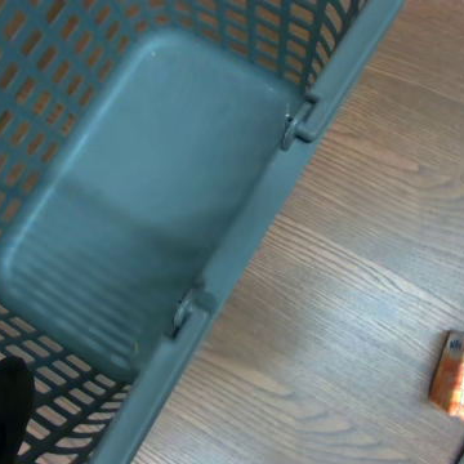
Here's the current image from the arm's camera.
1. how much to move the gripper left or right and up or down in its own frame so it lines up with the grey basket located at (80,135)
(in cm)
left 19.5, down 3.5
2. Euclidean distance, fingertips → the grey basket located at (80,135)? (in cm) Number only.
44.0
